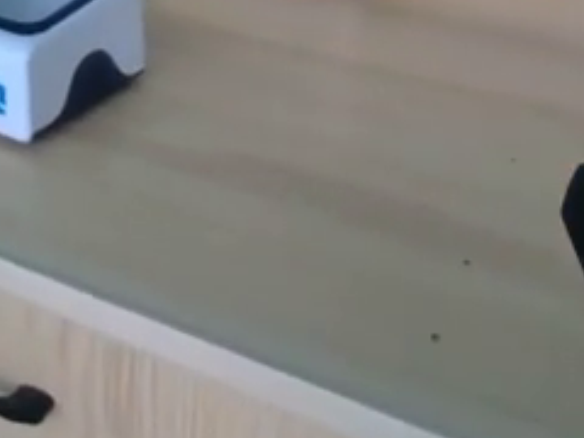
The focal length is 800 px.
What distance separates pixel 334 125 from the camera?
465 millimetres

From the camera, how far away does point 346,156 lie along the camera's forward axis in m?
0.436

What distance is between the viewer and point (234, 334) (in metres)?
0.317

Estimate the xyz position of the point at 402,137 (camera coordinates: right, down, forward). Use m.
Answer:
(0.060, -0.045, 0.458)

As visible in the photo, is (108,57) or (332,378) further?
(108,57)

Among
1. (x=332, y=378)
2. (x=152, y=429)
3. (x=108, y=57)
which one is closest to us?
(x=332, y=378)

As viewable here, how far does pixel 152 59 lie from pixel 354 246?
0.726ft

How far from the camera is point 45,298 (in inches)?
13.31

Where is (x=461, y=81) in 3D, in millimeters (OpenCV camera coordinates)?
(105, -87, 523)

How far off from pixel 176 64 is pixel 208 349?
0.254 meters

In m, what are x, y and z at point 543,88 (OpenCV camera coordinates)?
(0.157, -0.082, 0.525)

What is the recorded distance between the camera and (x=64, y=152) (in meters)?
0.415

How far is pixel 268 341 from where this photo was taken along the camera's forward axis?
31.6 cm

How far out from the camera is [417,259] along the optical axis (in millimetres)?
369

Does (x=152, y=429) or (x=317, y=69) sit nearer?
(x=152, y=429)

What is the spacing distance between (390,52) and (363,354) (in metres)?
0.293

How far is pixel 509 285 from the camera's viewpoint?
36.0cm

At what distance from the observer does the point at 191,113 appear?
46.2 centimetres

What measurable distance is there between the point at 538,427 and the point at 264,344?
0.341 ft

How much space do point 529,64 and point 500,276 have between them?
239 millimetres

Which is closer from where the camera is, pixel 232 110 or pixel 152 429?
pixel 152 429

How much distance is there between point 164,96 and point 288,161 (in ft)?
0.325

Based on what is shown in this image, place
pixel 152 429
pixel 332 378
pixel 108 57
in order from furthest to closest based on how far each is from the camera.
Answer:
pixel 108 57
pixel 152 429
pixel 332 378
